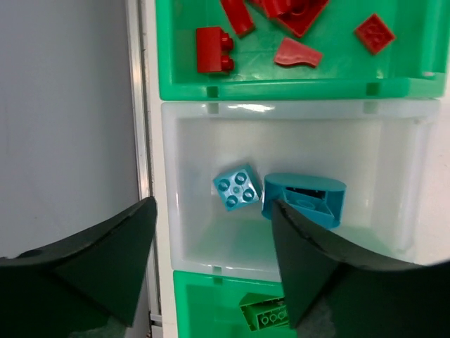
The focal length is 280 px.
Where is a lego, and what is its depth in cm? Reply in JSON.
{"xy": [375, 35], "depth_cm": 19.7}
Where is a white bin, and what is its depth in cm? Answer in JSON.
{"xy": [368, 144], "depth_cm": 22.4}
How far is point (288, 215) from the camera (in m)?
0.115
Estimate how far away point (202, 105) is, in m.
0.170
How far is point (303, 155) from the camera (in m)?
0.238
